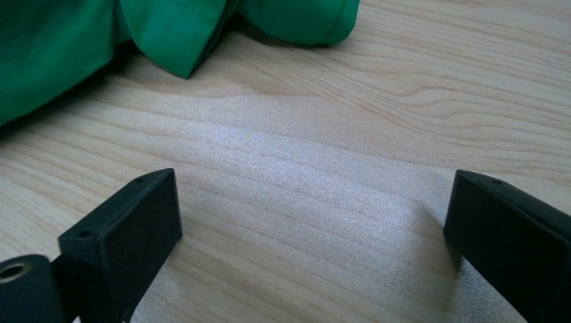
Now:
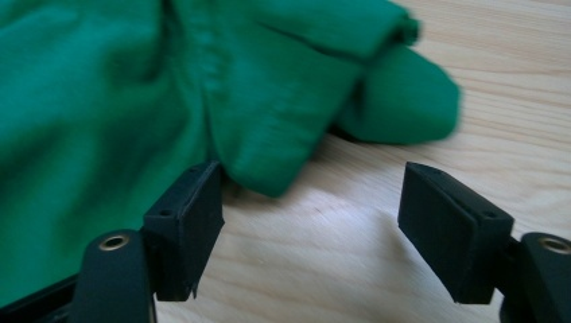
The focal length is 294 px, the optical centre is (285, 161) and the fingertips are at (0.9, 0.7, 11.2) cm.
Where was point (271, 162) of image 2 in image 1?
[177, 38]
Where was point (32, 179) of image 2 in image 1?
out of view
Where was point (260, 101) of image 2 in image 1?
out of view
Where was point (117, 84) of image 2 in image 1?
out of view
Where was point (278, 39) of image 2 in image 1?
out of view
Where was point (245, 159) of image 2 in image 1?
[153, 31]
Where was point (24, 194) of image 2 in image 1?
out of view
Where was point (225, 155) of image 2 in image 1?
[133, 25]
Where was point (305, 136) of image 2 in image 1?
[209, 13]
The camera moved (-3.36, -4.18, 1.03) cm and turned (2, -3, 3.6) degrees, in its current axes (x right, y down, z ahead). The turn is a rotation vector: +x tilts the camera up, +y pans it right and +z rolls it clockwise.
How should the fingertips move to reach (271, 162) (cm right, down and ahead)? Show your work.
Match in image 1: (177, 38)
Lens distortion: small
Corrected for the turn = (177, 38) rotated by (-2, 3, -3.6) degrees = (189, 58)
Parallax in y = 58 - 162 = -104 px
Pixels from centre = 58 - 161 = -103 px
Depth = (focal length × move down - pixels from centre × move ahead) / parallax = (294 × (-4.18) - (-103) × 1.03) / (-104) = (-1228.92 - (-106.09)) / (-104) = -1122.83 / (-104) = 10.8 cm
Right of the camera = (x - centre x) × depth / focal length = (271 - 285) × 10.8 / 294 = -0.5 cm
Down from the camera = (y - centre y) × depth / focal length = (162 - 161) × 10.8 / 294 = 0.0 cm
From the fingertips = (right, down, depth) - fingertips = (-0.5, 0.0, 10.8) - (0.9, 0.7, 11.2) = (-1.4, -0.7, -0.4) cm
Is that point where the fingertips would close? yes
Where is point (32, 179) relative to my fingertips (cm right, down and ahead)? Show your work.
Match in image 1: out of view, so can't triangulate
Depth ≈ 10.4 cm
Right of the camera = (x - centre x) × depth / focal length = (32 - 285) × 10.4 / 294 = -8.9 cm
Down from the camera = (y - centre y) × depth / focal length = (179 - 161) × 10.4 / 294 = 0.6 cm
From the fingertips = (right, down, depth) - fingertips = (-8.9, 0.6, 10.4) - (0.9, 0.7, 11.2) = (-9.8, -0.1, -0.8) cm
Is that point where the fingertips would close? no
